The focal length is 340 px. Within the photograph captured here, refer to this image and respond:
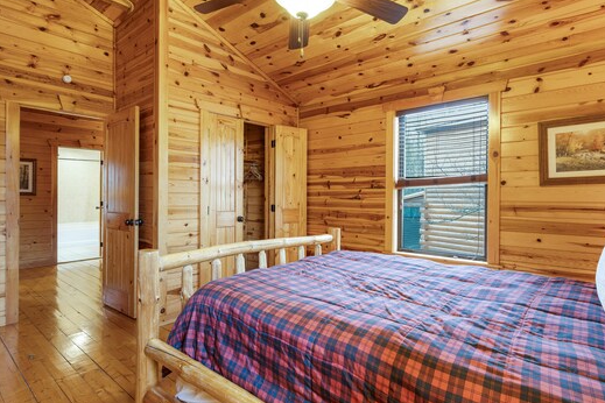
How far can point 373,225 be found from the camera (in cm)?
393

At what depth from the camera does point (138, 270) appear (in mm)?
1679

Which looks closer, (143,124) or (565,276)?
(565,276)

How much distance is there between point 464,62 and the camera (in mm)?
3184

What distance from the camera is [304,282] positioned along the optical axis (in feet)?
5.77

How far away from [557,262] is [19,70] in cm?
512

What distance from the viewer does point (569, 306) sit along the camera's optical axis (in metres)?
1.46

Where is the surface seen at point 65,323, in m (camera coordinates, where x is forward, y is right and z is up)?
(3.21, -2.22, -1.14)

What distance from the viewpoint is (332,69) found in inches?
150

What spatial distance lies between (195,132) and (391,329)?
9.72 ft

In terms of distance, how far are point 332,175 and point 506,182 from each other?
1.89 metres

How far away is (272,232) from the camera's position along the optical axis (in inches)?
169

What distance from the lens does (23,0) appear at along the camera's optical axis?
3213 mm

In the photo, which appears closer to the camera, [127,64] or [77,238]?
[127,64]

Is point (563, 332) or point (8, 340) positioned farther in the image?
point (8, 340)

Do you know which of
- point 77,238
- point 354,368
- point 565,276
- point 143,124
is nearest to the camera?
point 354,368

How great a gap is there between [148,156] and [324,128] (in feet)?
6.98

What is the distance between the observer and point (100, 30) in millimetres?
3757

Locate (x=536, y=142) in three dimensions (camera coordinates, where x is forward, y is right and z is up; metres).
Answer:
(2.91, 1.95, 0.50)

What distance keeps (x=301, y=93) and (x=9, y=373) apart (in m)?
3.85

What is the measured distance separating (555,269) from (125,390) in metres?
3.30

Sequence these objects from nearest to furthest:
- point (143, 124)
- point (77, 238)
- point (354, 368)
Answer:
point (354, 368), point (143, 124), point (77, 238)

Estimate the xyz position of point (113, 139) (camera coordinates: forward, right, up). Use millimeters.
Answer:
(3634, -2034, 674)
